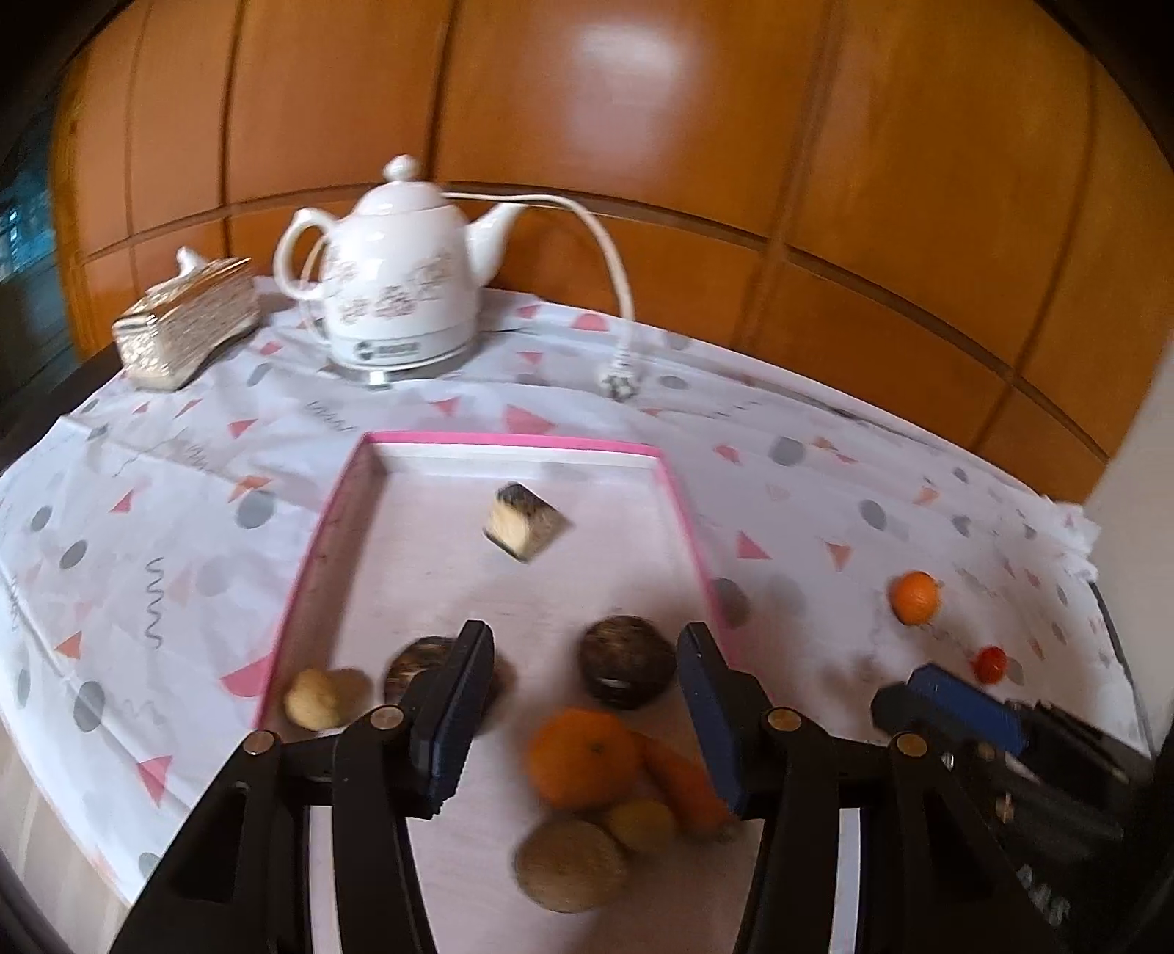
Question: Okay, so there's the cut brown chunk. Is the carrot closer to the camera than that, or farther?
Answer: Closer

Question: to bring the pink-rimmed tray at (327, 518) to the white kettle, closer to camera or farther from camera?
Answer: Farther

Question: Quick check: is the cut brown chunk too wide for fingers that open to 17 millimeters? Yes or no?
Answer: Yes

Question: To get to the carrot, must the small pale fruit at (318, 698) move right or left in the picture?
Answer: Right

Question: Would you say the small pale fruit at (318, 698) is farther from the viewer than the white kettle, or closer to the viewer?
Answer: Closer

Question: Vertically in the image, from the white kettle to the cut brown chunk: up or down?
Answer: Down

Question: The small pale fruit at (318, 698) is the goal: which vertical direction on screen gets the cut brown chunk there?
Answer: Down

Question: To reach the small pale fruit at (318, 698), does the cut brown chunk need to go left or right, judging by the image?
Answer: Left

